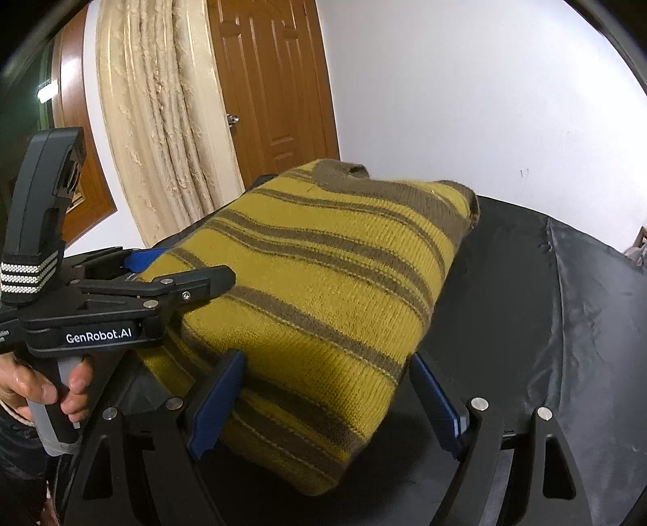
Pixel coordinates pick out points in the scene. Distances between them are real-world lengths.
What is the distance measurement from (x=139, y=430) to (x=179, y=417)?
15 millimetres

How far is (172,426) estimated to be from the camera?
5.3cm

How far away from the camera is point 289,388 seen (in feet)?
0.318

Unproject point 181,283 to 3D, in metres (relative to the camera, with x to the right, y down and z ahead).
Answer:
(-0.076, 0.004, 0.117)

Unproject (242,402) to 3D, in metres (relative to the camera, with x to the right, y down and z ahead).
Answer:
(-0.038, 0.059, 0.101)

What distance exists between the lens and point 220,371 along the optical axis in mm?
85

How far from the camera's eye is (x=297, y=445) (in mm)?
88

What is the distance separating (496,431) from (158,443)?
0.096 meters

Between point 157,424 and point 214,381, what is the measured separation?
1.14 inches

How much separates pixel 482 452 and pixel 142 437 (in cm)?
9.6

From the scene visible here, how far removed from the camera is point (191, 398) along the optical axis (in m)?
0.067

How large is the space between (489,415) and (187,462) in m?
0.088

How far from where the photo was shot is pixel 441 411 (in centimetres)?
7.1

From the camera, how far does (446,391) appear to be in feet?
0.243

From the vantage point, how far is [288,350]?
103 millimetres

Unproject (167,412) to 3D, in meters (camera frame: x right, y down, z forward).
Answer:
(-0.050, 0.043, 0.059)

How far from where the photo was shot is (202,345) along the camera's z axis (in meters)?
0.115
